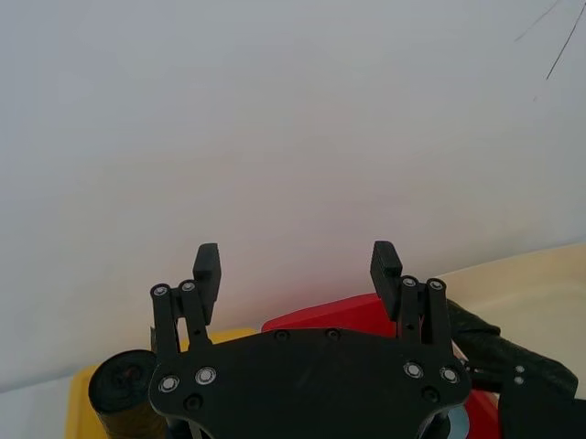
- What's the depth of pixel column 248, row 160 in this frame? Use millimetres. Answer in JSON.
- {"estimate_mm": 358}
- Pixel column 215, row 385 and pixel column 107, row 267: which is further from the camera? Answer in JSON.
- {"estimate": "pixel column 107, row 267"}
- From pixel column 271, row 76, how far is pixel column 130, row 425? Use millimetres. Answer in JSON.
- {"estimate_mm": 293}
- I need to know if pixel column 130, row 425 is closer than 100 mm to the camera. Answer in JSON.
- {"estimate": false}
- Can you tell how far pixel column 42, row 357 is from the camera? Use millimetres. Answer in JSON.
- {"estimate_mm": 414}
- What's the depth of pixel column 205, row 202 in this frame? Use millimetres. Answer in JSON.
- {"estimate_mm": 373}
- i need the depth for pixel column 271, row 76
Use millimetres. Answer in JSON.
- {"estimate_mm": 329}
